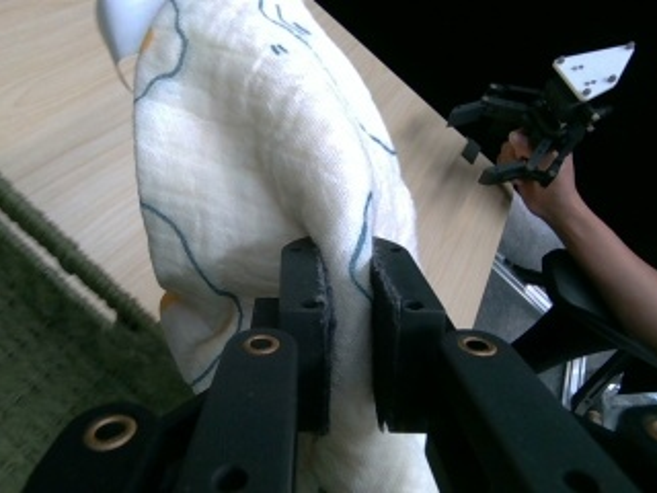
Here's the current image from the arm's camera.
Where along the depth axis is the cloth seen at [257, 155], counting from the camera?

10.0cm

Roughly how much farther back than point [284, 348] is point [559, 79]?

39.6cm

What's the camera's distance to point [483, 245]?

53.2cm

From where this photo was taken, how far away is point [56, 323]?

25.8cm

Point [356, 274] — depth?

9.1cm

